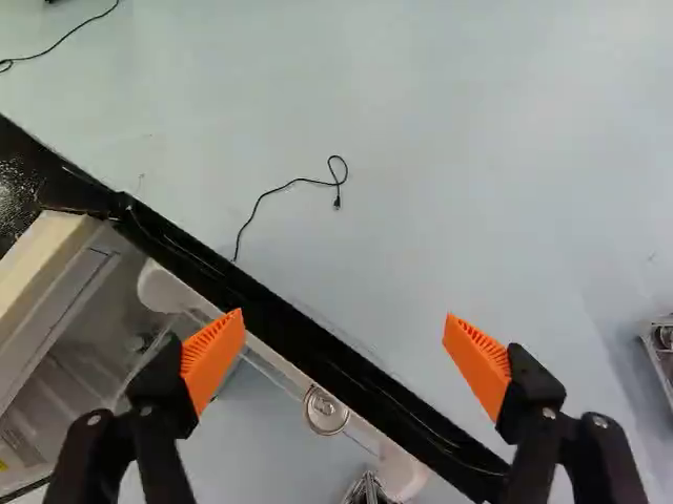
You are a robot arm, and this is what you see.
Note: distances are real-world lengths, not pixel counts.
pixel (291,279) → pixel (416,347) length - 57.4 centimeters.
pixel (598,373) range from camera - 94.7 centimeters.
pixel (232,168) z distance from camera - 124.1 centimeters.
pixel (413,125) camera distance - 127.9 centimeters.
